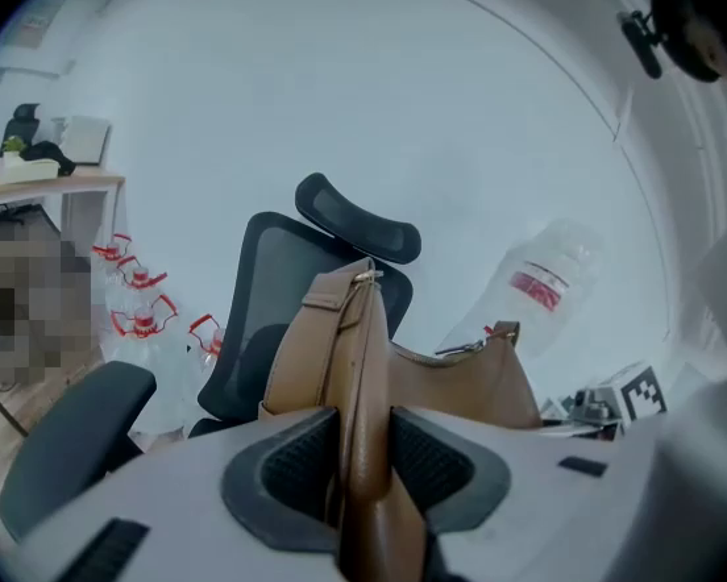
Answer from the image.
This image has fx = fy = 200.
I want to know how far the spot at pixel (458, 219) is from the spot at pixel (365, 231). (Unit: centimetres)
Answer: 34 centimetres
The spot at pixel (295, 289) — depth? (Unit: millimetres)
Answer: 498 millimetres
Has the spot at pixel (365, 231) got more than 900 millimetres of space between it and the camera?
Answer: No
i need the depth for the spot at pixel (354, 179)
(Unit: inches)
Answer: 23 inches
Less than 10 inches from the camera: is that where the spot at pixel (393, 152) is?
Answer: No
